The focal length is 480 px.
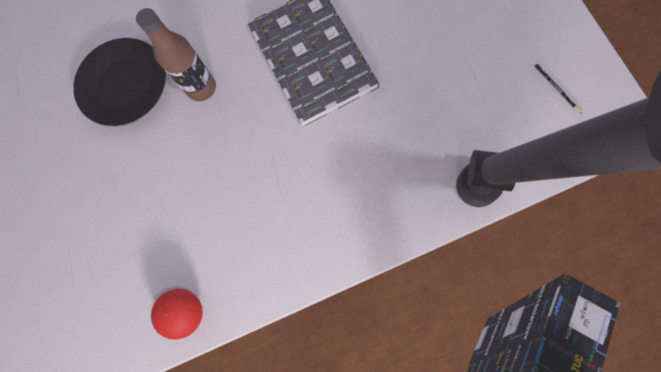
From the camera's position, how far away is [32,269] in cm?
85.9

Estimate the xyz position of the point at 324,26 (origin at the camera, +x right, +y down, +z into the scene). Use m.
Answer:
(-0.012, -0.297, 0.900)

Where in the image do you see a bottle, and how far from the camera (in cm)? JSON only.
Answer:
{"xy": [177, 57], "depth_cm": 76.6}

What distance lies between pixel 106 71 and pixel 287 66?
1.178ft

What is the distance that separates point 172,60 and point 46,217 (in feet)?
1.27

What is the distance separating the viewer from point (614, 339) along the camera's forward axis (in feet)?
4.51

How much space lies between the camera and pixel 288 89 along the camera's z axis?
34.50 inches

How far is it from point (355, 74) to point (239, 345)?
0.95 m

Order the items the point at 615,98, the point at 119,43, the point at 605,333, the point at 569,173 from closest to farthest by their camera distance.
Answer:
1. the point at 569,173
2. the point at 605,333
3. the point at 615,98
4. the point at 119,43

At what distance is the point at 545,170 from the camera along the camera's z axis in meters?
0.44

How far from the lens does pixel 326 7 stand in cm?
91.0

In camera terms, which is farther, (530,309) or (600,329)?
(530,309)

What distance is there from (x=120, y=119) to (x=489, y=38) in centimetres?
70.2

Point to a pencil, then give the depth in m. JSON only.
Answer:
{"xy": [557, 87], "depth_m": 0.851}

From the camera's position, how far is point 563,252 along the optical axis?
1.44m

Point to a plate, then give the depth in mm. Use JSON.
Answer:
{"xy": [119, 82], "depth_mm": 928}

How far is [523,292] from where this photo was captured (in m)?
1.43

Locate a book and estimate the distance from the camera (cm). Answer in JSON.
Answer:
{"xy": [313, 57], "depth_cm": 88.7}

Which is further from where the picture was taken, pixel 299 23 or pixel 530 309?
pixel 299 23

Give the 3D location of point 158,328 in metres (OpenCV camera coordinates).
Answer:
(-0.267, 0.221, 0.750)

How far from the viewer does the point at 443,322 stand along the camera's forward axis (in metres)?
1.42
